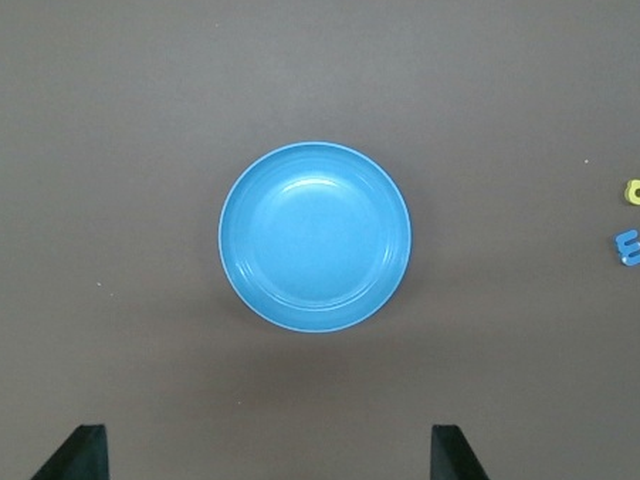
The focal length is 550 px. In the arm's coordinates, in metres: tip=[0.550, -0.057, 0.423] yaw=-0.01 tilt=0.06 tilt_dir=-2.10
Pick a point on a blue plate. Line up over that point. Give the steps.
Blue plate: pixel (315, 226)
Spot straight below the gripper: (308, 231)
Offset right in the picture ≈ 0.008 m
Offset up in the picture ≈ 0.006 m
Picture right, in the arm's axes = (cos(yaw), sin(yaw)) = (cos(-0.01), sin(-0.01)) = (1.000, -0.010)
Picture up, in the arm's axes = (-sin(yaw), cos(yaw)) = (0.010, 1.000)
Move = offset right * picture right + offset up * picture up = 0.008 * (1.000, -0.010) + 0.006 * (0.010, 1.000) = (0.008, 0.006) m
Goal = tip + move = (0.550, -0.057) + (0.008, 0.006) = (0.558, -0.051) m
Distance to move = sqrt(0.008^2 + 0.006^2) = 0.010 m
Lined up already (within 0.02 m)? 0.010 < 0.02, so yes
